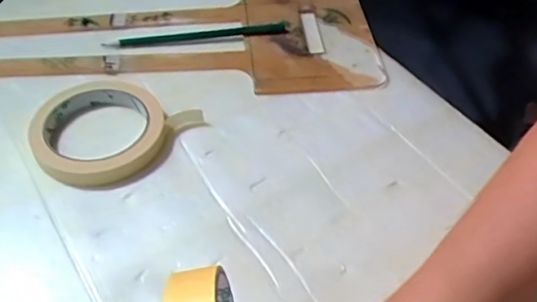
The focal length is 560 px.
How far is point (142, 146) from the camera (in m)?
0.438
